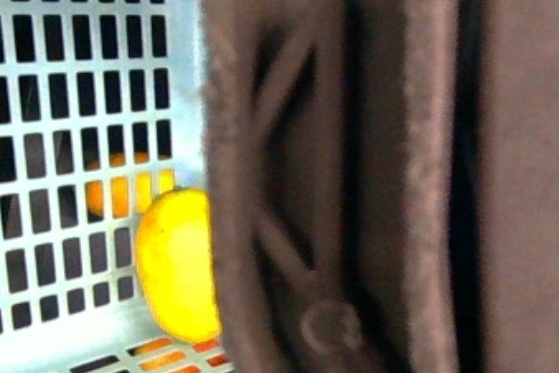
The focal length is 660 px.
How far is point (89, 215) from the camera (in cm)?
33.5
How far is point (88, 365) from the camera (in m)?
0.33
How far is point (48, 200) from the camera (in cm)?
32.1
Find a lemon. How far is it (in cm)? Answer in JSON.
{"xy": [178, 264], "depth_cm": 32.8}
